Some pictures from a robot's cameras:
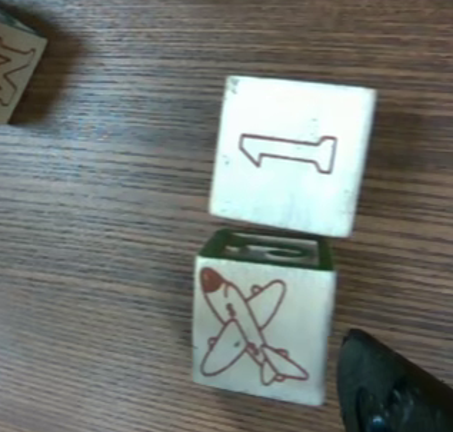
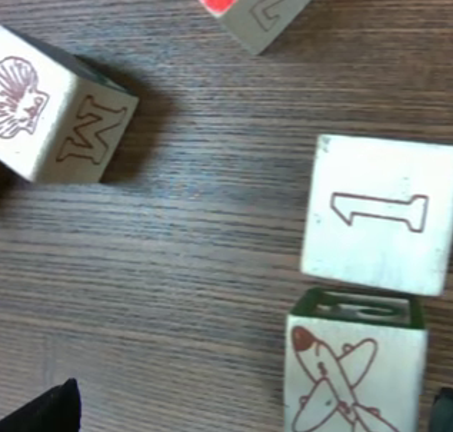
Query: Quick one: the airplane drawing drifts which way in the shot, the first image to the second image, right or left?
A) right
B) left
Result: A
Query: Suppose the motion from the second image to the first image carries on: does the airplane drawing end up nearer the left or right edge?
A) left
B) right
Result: A
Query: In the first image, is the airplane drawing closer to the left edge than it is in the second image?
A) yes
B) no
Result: A
